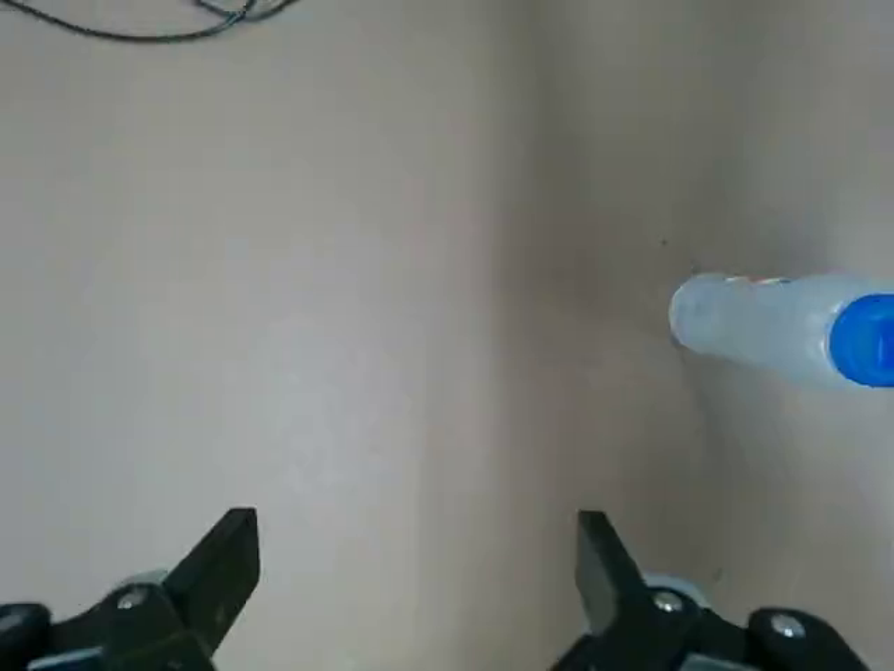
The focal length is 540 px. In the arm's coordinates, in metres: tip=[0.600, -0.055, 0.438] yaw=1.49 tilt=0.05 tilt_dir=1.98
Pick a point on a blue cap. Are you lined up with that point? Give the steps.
Blue cap: pixel (861, 338)
Where the gripper would land: (429, 349)
Offset right in the image ≈ 0.280 m
Offset up in the image ≈ 0.031 m
Image right, in the arm's axes = (cos(yaw), sin(yaw)) = (cos(1.49), sin(1.49)) = (0.081, 0.997)
Image up, in the arm's axes = (-sin(yaw), cos(yaw)) = (-0.997, 0.081)
Move = offset right × image right + offset up × image up = 0.280 × (0.081, 0.997) + 0.031 × (-0.997, 0.081) = (-0.008, 0.282) m
Target = tip + move = (0.600, -0.055) + (-0.008, 0.282) = (0.592, 0.227) m
Distance to move = √((-0.008)² + 0.282²) = 0.282 m
Lined up (within 0.02 m)? 0.282 ≥ 0.02, so no
